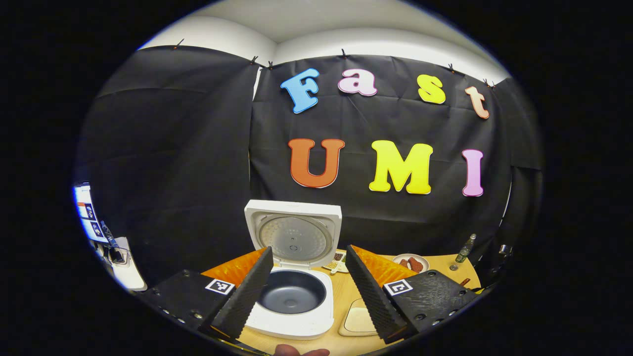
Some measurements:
Input: Guess how far the rice cooker @ x=295, y=291 is from the lens. In cm, please. Leave out the unit.
Output: 36.4
Input: Judging from the image, how far is pixel x=416, y=160 from pixel x=191, y=202? In cm, please. Leave out the unit.
Output: 116.0
Input: How much distance separates the camera from pixel x=330, y=150? In cm, please. Leave out the unit.
Output: 81.4
